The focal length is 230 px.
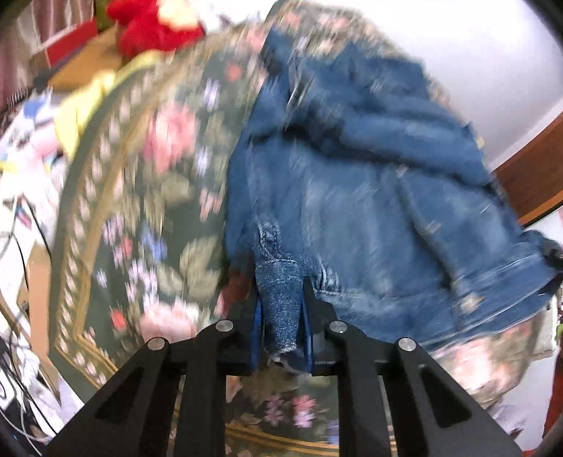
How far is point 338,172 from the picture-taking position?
0.248m

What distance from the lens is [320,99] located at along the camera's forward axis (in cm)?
21.3

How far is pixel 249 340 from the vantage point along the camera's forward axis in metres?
0.072

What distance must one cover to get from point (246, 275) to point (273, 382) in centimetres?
9.0

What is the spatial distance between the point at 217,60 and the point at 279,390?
328 millimetres

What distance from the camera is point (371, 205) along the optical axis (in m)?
0.234

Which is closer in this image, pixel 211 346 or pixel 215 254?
pixel 211 346

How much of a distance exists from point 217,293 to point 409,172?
272 mm

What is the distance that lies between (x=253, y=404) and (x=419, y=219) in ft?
0.785

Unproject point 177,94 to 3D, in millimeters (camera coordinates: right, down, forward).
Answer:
(-93, -120, 161)

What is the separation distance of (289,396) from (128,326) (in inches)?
5.53

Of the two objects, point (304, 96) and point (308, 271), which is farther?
point (304, 96)

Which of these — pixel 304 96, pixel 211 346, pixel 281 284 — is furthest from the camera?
pixel 304 96

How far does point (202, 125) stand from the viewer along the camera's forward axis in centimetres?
17.1

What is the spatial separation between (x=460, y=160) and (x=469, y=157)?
2.28 inches

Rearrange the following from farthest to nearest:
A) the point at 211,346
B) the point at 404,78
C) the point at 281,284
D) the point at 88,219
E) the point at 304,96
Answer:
the point at 404,78
the point at 304,96
the point at 88,219
the point at 281,284
the point at 211,346

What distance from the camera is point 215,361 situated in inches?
2.33

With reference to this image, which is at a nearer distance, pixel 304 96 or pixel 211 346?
pixel 211 346

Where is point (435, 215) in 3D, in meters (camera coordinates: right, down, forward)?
(0.178, -0.014, 0.219)

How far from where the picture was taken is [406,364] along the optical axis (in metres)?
0.053

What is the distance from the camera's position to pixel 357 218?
21.9 centimetres

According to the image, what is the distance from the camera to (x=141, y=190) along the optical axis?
0.515 ft

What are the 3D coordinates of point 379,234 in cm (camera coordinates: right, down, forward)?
(9.7, 0.6, 20.8)
